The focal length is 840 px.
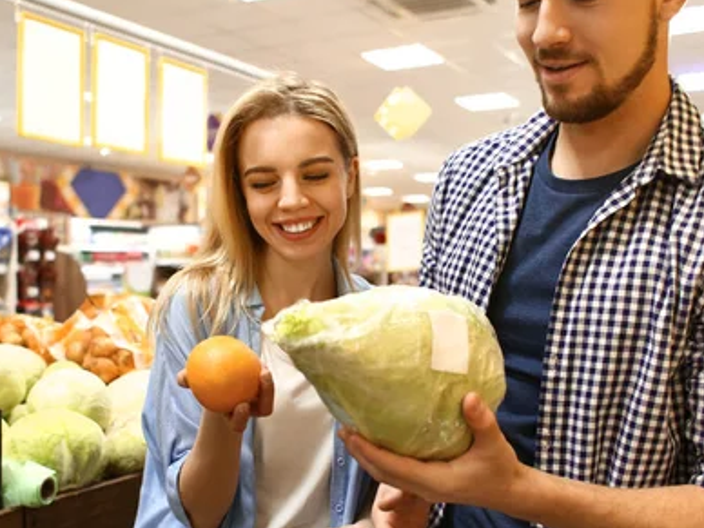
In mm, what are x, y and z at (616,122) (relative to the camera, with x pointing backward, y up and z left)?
(-1304, 211, -394)

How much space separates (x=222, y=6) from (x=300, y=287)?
6.68 m

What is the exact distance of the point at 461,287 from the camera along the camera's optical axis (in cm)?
142

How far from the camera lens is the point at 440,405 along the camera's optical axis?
0.95 m

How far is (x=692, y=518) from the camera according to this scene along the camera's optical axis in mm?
1059

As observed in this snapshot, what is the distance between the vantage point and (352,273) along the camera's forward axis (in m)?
1.91

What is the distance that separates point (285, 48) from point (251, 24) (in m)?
0.90

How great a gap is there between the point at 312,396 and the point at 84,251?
582cm

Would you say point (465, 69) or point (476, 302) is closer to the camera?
point (476, 302)

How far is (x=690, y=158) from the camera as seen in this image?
123 centimetres

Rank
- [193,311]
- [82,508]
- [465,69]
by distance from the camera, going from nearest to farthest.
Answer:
[193,311]
[82,508]
[465,69]

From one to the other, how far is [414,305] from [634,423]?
41cm

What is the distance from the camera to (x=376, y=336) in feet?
3.05

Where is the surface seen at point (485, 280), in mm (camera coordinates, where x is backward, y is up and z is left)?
(-1365, -27, -212)

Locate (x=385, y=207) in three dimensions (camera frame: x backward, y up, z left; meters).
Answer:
(-26.88, 1.77, -1.04)

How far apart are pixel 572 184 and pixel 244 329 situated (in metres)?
0.69

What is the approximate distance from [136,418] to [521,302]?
1.86 meters

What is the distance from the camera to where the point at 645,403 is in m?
1.17

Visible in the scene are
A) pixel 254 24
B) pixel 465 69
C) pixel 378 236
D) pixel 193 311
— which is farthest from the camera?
pixel 378 236

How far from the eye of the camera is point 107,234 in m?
8.23

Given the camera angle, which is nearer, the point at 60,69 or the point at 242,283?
the point at 242,283

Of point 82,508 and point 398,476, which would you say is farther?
point 82,508

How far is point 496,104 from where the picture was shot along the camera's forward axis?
12552 mm
